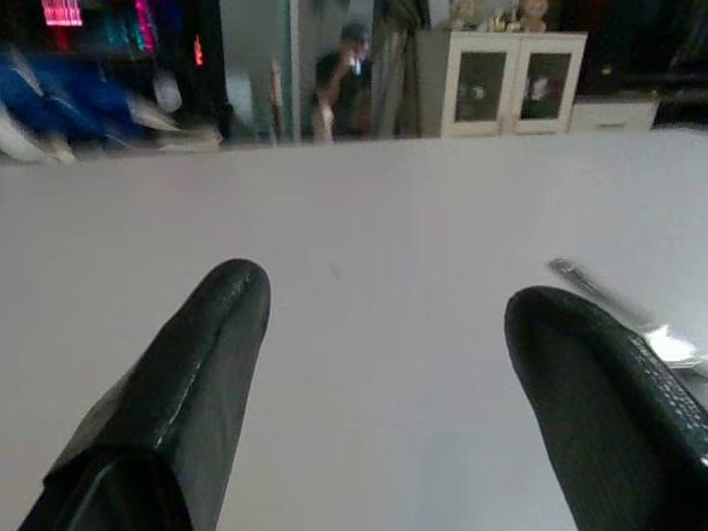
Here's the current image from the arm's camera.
* **point x=656, y=433 camera depth (cm):** 6
* **point x=420, y=500 depth estimate (cm):** 20
* **direct distance point x=221, y=455–point x=98, y=48 (cm):** 109
* **measured depth of point x=192, y=307 (cm):** 8
* **depth of point x=220, y=426 (cm):** 7
